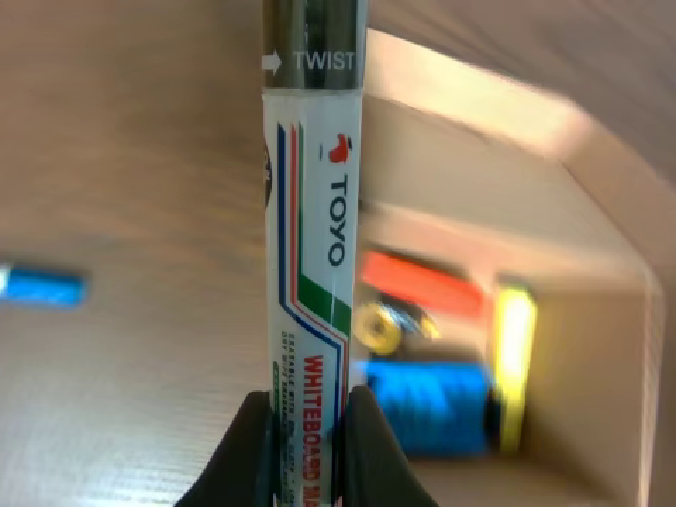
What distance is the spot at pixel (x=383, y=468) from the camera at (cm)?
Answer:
The picture puts the spot at pixel (x=383, y=468) at a depth of 6.4 centimeters.
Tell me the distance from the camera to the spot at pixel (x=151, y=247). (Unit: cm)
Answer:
The picture puts the spot at pixel (x=151, y=247) at a depth of 26.3 centimeters.
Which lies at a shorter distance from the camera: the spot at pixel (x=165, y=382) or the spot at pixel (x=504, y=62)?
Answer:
Between the spot at pixel (x=165, y=382) and the spot at pixel (x=504, y=62), the one that comes first in depth is the spot at pixel (x=165, y=382).
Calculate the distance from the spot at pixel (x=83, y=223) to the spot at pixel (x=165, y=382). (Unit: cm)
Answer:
Between the spot at pixel (x=83, y=223) and the spot at pixel (x=165, y=382), the distance is 10.4 centimeters.
